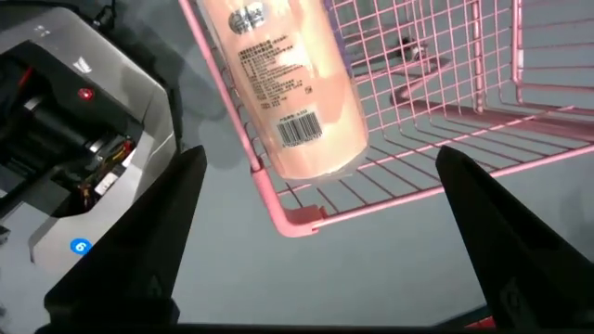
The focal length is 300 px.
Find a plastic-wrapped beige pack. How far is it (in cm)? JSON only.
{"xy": [273, 35], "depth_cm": 19.7}
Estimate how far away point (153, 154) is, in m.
0.70
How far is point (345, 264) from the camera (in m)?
1.13
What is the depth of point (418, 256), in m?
1.20
